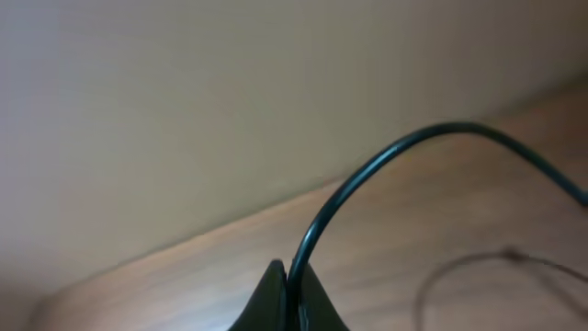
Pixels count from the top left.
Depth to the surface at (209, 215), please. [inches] Roughly 27.8 in from the viewpoint.
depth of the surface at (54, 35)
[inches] That's 15.1 in.
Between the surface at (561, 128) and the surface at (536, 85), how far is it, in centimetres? About 10.4 cm.
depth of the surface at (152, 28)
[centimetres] Its depth is about 39.1 cm.
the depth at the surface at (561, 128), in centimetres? Close to 50.3 cm.
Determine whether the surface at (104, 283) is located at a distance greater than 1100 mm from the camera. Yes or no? no
